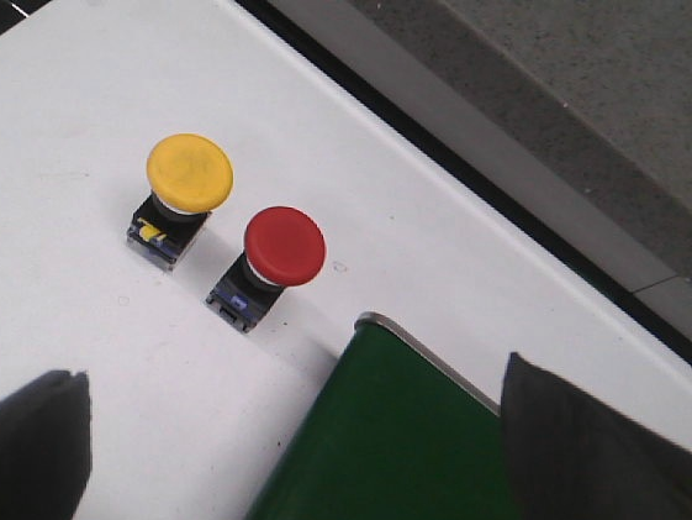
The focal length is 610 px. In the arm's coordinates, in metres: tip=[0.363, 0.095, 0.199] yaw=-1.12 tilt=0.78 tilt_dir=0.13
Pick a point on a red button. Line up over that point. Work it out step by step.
Red button: at (285, 241)
Going straight down, the gripper lands at: (159, 481)
Error right in the picture ≈ 0.036 m
Error up in the picture ≈ 0.100 m
Picture right, in the arm's axes = (cos(yaw), sin(yaw)) = (cos(-1.12), sin(-1.12)) = (0.436, -0.900)
Picture up, in the arm's axes = (-sin(yaw), cos(yaw)) = (0.900, 0.436)
Move = error right × picture right + error up × picture up = 0.036 × (0.436, -0.900) + 0.100 × (0.900, 0.436) = (0.106, 0.011) m
Target = tip + move = (0.363, 0.095) + (0.106, 0.011) = (0.469, 0.106) m
Distance to move = √(0.106² + 0.011²) = 0.107 m
Lined up before moving (within 0.02 m)? 0.107 ≥ 0.02, so no
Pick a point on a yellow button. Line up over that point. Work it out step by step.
Yellow button: at (189, 169)
Going straight down, the gripper lands at: (159, 481)
Error right in the picture ≈ -0.010 m (measured in the arm's xy plane; from this camera angle, the point appears right of the landing spot)
Error up in the picture ≈ 0.127 m
Picture right, in the arm's axes = (cos(yaw), sin(yaw)) = (cos(-1.12), sin(-1.12)) = (0.436, -0.900)
Picture up, in the arm's axes = (-sin(yaw), cos(yaw)) = (0.900, 0.436)
Move = error right × picture right + error up × picture up = -0.010 × (0.436, -0.900) + 0.127 × (0.900, 0.436) = (0.110, 0.064) m
Target = tip + move = (0.363, 0.095) + (0.110, 0.064) = (0.473, 0.159) m
Distance to move = √(0.110² + 0.064²) = 0.127 m
Lined up before moving (within 0.02 m)? 0.127 ≥ 0.02, so no
